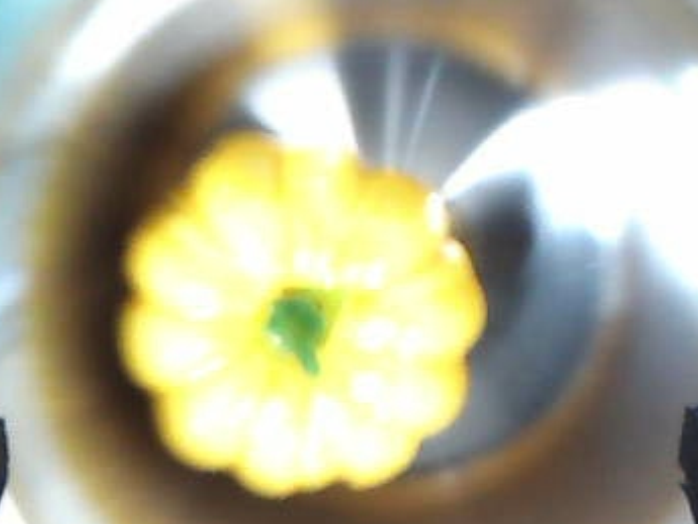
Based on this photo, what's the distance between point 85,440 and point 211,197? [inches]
They're about 2.2 inches apart.
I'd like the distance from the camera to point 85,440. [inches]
7.4 inches from the camera.
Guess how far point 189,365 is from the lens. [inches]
About 7.8 inches from the camera.
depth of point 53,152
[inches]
Close to 6.4 inches.
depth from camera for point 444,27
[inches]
9.0 inches, roughly.
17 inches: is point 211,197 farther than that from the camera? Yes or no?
No
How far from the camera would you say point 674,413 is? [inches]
Close to 9.6 inches.
